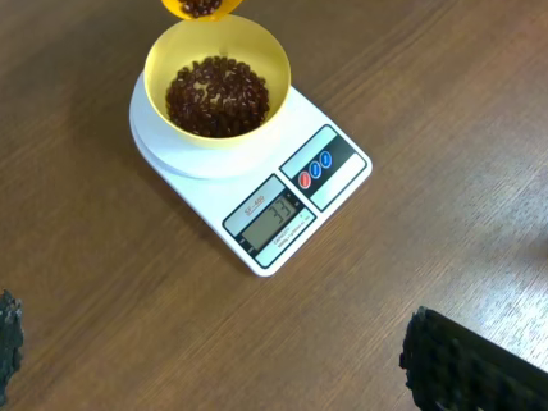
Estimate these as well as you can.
Query: Determine the axial distance between the fingertips and the pale yellow bowl near (232, 37).
Result: The gripper's remaining advance to be level with the pale yellow bowl near (232, 37) is 32 cm.
Query: Determine the axial distance between the fingertips and the white scale near (265, 193).
Result: The gripper's remaining advance to be level with the white scale near (265, 193) is 26 cm.
Query: To get the tool pointing straight at the pale yellow bowl near (232, 37), which way do I go and by how much?
Result: The planar move that aligns the end effector with the pale yellow bowl near (232, 37) is 1 cm to the right and 2 cm up.
